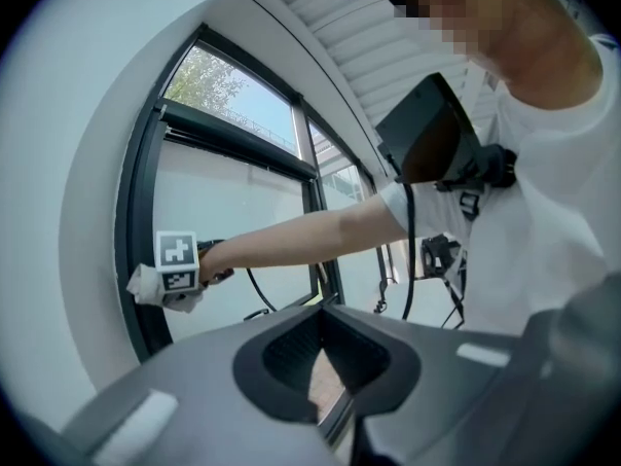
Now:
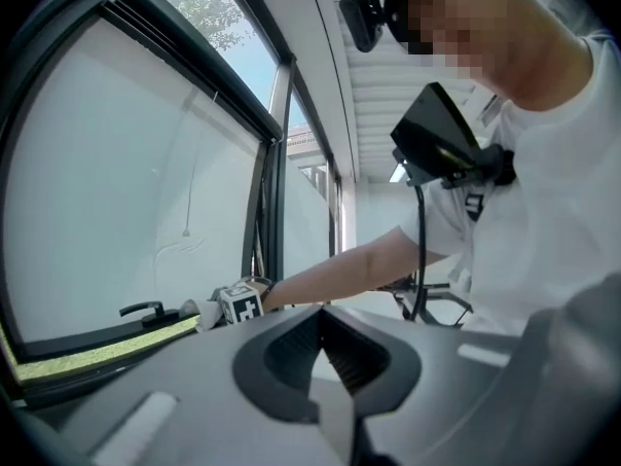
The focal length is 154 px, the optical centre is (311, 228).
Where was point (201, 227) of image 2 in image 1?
hidden
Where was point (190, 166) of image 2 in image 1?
[266, 219]
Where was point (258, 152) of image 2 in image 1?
[302, 191]
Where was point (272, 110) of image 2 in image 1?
[302, 154]
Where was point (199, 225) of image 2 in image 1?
hidden
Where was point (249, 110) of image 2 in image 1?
[289, 166]
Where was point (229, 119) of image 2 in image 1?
[277, 176]
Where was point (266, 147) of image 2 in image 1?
[307, 186]
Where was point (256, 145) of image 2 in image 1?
[299, 187]
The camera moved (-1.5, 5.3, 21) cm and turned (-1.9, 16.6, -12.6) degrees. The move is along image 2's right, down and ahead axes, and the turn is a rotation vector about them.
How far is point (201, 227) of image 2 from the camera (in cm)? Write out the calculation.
In image 1: hidden, so can't triangulate
Estimated depth ≈ 38.6 cm
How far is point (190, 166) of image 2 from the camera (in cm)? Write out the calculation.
In image 1: (266, 219)
Lens distortion: too large to triangulate
Estimated depth ≈ 34.5 cm
